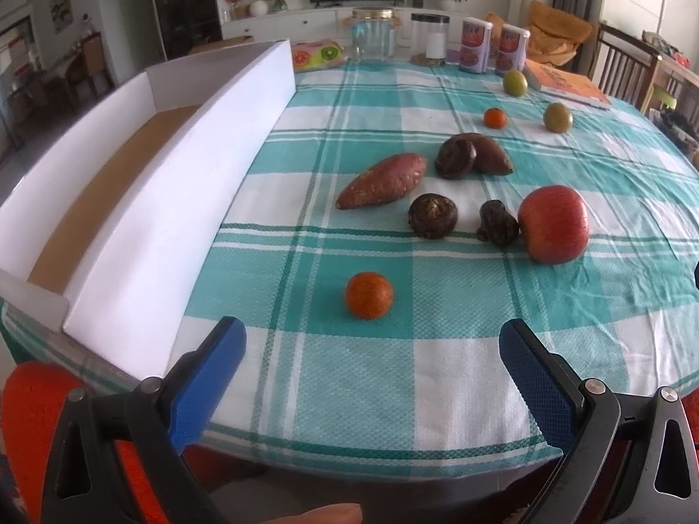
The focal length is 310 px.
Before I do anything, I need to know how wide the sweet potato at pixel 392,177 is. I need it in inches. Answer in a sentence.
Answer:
The sweet potato at pixel 392,177 is approximately 1.4 inches in width.
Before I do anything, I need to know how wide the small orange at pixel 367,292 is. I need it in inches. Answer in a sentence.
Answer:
The small orange at pixel 367,292 is approximately 1.3 inches in width.
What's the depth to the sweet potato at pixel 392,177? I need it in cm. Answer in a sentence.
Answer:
Seen from the camera, the sweet potato at pixel 392,177 lies at a depth of 26.9 centimeters.
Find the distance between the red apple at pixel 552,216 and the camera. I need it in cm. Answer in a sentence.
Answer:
The z-distance from the camera to the red apple at pixel 552,216 is 20.7 centimeters.
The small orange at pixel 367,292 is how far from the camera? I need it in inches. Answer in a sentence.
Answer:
The distance between the lens and the small orange at pixel 367,292 is 7.8 inches.
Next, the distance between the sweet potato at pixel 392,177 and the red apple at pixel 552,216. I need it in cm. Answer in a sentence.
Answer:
The Euclidean distance from the sweet potato at pixel 392,177 to the red apple at pixel 552,216 measures 14.0 centimeters.
